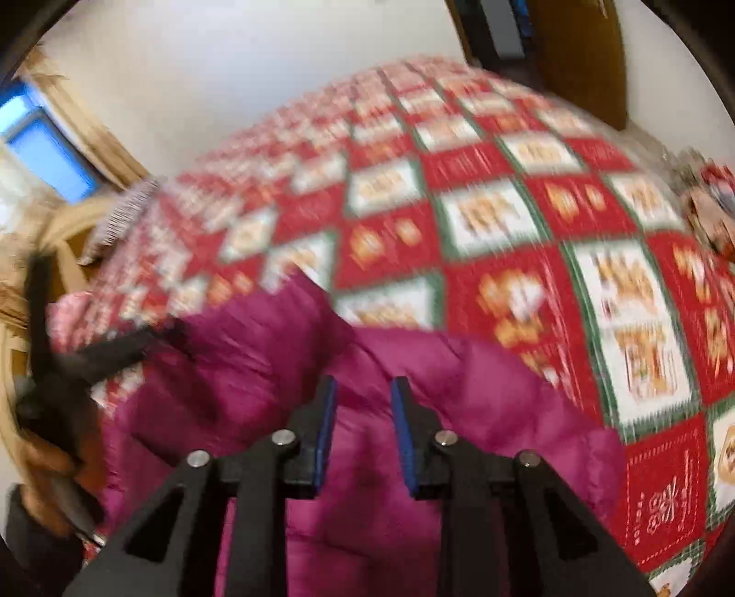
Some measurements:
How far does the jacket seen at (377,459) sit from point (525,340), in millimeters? 116 mm.
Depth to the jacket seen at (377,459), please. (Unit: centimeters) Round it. 14 cm.
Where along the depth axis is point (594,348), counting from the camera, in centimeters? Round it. 13 cm.
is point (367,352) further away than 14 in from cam No.
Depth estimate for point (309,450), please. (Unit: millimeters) 75 mm.
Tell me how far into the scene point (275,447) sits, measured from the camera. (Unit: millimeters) 71 mm.
